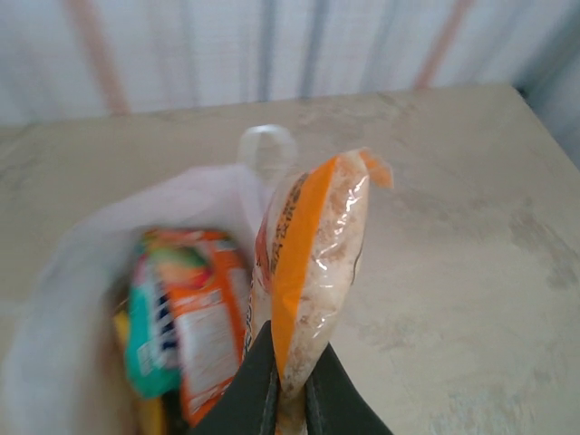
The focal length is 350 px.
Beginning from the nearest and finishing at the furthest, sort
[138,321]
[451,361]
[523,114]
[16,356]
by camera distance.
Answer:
1. [16,356]
2. [138,321]
3. [451,361]
4. [523,114]

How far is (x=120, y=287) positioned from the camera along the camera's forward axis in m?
0.370

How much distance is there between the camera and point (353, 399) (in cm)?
6.3

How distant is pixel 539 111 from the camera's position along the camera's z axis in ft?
2.712

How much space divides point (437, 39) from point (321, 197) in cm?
73.9

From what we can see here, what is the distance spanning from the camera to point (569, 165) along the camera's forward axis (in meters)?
0.708

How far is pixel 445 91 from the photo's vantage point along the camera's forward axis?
0.779 meters

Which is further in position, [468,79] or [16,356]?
[468,79]

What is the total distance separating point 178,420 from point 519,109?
0.880m

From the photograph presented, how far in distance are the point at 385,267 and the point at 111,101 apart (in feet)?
1.783

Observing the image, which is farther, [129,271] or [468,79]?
[468,79]

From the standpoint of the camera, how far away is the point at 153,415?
0.297m

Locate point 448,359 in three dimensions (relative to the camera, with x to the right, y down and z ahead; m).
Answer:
(0.225, 0.201, 0.488)

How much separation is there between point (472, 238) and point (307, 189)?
59.8 centimetres

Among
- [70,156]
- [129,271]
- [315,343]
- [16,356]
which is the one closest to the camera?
[315,343]

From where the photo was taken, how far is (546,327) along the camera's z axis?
1.731ft

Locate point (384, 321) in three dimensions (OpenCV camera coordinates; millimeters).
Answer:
(141, 152, 505)

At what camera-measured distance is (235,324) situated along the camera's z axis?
32.4cm

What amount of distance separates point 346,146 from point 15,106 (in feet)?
1.867

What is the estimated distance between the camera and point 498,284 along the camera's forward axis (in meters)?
0.556

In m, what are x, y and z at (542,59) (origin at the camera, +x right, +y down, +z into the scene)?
(0.569, -0.346, 0.777)

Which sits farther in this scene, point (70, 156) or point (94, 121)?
point (94, 121)

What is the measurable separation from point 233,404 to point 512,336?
586mm
